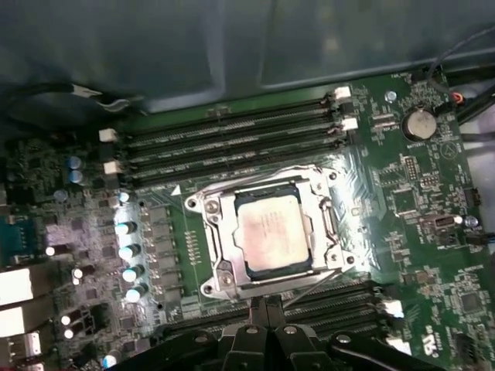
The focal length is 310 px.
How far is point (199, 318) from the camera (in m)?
0.193
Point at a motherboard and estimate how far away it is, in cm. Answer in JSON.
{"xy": [174, 216], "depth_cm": 20.0}
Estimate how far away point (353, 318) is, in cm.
19.5
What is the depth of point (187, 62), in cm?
15.5
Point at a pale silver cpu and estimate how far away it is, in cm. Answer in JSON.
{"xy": [272, 237], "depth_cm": 19.3}
